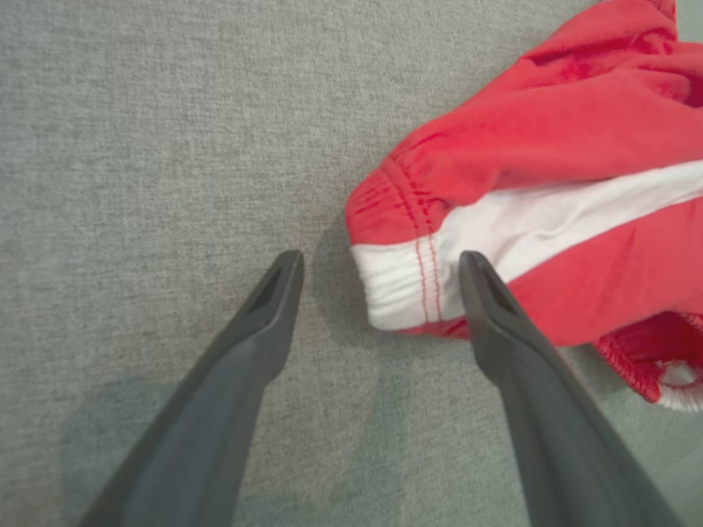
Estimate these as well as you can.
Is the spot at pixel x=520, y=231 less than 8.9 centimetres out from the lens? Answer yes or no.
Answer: no
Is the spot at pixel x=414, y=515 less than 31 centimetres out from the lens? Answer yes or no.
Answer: yes
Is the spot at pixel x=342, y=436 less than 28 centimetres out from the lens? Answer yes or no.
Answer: yes
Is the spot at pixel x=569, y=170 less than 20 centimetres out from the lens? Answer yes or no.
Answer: yes
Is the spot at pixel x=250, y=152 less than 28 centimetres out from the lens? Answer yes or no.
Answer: yes
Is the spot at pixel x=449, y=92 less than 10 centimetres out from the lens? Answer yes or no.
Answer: no
